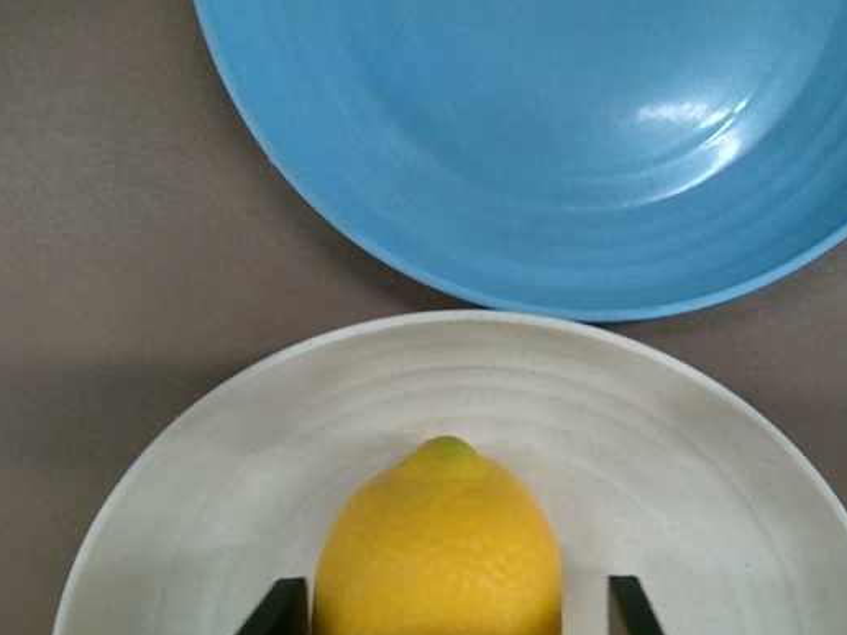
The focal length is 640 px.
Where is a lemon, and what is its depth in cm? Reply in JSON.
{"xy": [439, 611], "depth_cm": 13.3}
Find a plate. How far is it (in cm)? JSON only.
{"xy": [711, 461], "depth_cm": 16.2}
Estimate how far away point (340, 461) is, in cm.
16.9
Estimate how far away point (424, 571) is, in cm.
13.5
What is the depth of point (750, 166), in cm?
16.2
